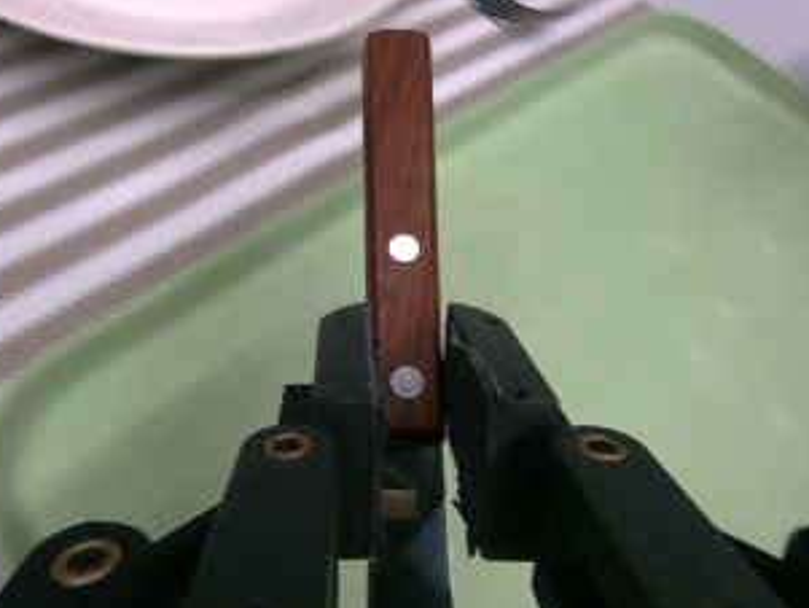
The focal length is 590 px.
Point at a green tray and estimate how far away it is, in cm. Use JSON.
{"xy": [684, 221], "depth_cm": 23.9}
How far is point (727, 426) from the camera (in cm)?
19.3
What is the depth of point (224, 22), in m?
0.238
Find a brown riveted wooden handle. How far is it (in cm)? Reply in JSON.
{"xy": [401, 283], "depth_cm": 9.7}
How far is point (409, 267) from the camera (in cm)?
9.8
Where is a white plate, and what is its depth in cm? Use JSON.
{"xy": [149, 25], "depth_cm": 20.3}
